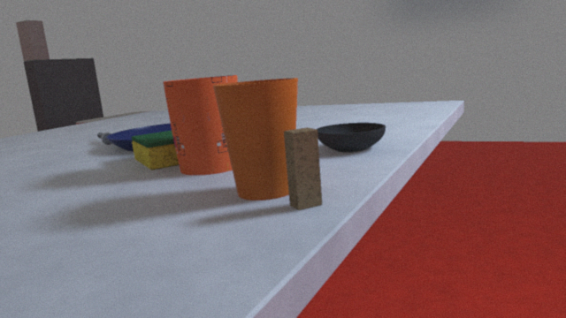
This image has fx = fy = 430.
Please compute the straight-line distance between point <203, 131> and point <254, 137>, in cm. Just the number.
13
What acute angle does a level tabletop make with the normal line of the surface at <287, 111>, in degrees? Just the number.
6
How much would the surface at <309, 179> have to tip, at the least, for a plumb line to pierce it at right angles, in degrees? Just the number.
90
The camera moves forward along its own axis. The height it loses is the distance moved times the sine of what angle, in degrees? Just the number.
12
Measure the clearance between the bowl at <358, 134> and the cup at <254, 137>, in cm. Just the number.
12
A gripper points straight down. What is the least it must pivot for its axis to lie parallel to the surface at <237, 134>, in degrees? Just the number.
7
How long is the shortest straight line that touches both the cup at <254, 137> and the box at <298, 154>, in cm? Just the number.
2
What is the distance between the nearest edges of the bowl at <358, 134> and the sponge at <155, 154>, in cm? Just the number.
16
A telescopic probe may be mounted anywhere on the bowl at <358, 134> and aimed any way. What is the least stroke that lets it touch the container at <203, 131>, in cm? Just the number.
10
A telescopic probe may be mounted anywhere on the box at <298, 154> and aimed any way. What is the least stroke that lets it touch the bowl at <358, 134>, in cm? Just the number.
17
